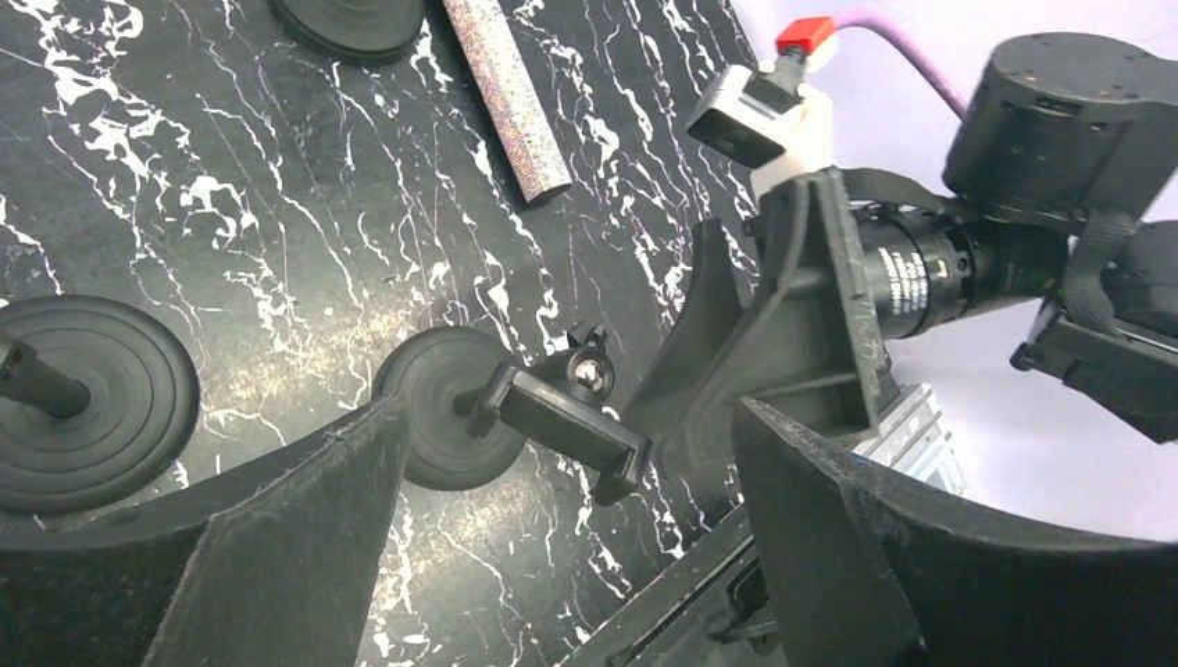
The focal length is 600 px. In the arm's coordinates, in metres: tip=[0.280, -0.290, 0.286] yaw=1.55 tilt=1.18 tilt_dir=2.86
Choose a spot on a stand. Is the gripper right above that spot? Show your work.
Stand: at (100, 389)
Going straight down, the gripper lands at: (347, 449)
Gap right in the image: about -0.129 m
Gap up in the image: about 0.026 m
Image right, in the arm's axes = (cos(yaw), sin(yaw)) = (cos(1.55), sin(1.55)) = (0.021, 1.000)
Image up, in the arm's axes = (-sin(yaw), cos(yaw)) = (-1.000, 0.021)
Move = gap right * image right + gap up * image up = -0.129 * (0.021, 1.000) + 0.026 * (-1.000, 0.021) = (-0.029, -0.128) m
New position = tip + move = (0.280, -0.290) + (-0.029, -0.128) = (0.251, -0.418) m
Distance to move = sqrt((-0.029)^2 + (-0.128)^2) = 0.131 m
Lined up (within 0.02 m)? 0.131 >= 0.02, so no
